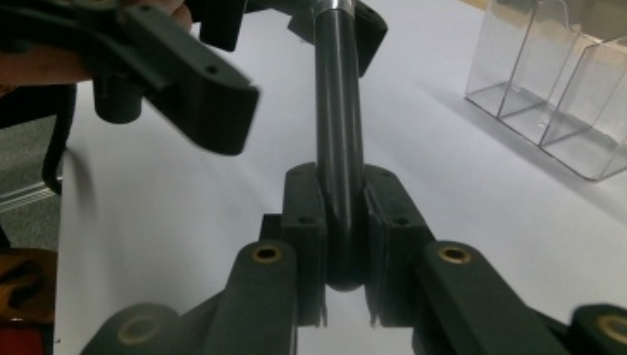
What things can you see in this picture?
I can see black gripper fingers holding a dark rod-like object, another black gripper-like part near a hand, a clear plastic container with compartments, and a white surface.

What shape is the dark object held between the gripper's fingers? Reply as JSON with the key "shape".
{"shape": "long cylinder with a rounded end"}

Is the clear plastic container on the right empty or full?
The clear plastic container looks empty.

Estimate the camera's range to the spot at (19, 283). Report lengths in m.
The distance from the camera to the spot at (19, 283) is 0.267 metres.

